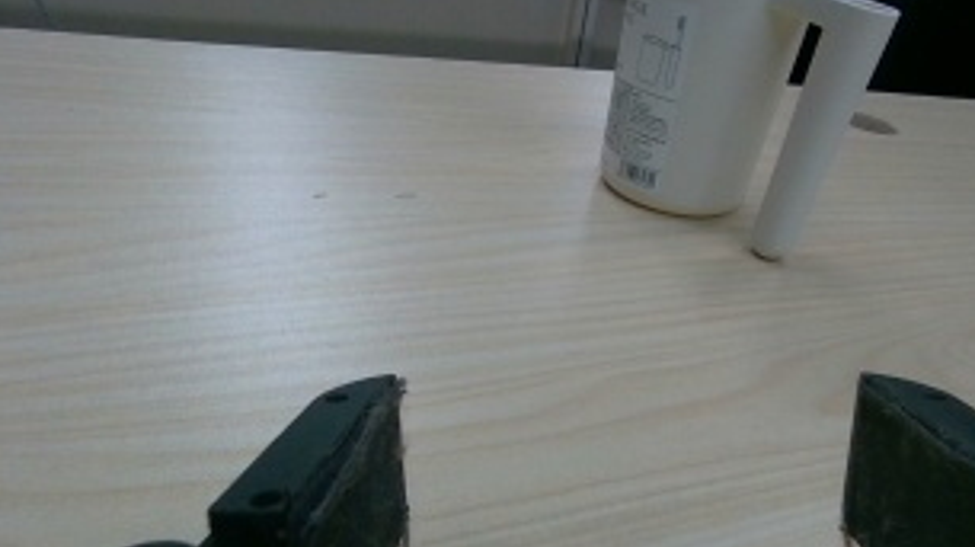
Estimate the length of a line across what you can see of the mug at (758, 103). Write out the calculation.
Real size ≈ 9.4 cm
Endpoints: (622, 45), (840, 139)
Size in the image = √((840 - 622)² + (139 - 45)²) = 237 px
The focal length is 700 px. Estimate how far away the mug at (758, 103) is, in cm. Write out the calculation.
Depth = focal length · real size / size in the image = 700 · 9.4 / 237 = 27.8 cm
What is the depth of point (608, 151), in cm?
31.0
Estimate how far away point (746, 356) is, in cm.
22.7
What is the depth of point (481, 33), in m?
1.579
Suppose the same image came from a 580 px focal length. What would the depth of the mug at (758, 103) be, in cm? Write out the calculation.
Depth = focal length · real size / size in the image = 580 · 9.4 / 237 = 23.0 cm
